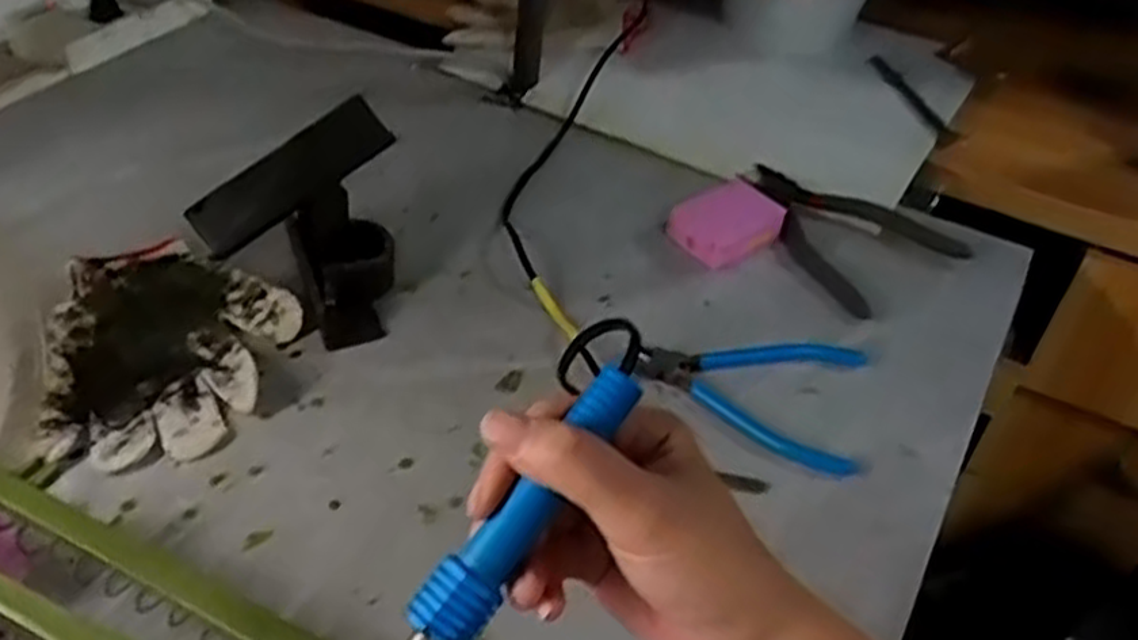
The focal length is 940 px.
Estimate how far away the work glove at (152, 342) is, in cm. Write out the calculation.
Opposite edges: (43, 329), (302, 329)
True size parallel to the image plane ≈ 16.6 cm
Apparent size = 302 − 43 = 259 px
Distance from the camera = focal length × true size / apparent size = 940 × 16.6 / 259 = 60.2 cm
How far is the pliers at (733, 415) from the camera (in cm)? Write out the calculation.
Opposite edges: (640, 355), (865, 364)
True size parallel to the image plane ≈ 14.0 cm
Apparent size = √((865 − 640)² + (364 − 355)²) = 225 px
Distance from the camera = focal length × true size / apparent size = 940 × 14.0 / 225 = 58.5 cm
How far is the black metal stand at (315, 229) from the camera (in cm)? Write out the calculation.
Opposite edges: (212, 258), (394, 134)
True size parallel to the image plane ≈ 14.5 cm
Apparent size = √((394 − 212)² + (258 − 134)²) = 220 px
Distance from the camera = focal length × true size / apparent size = 940 × 14.5 / 220 = 62.0 cm
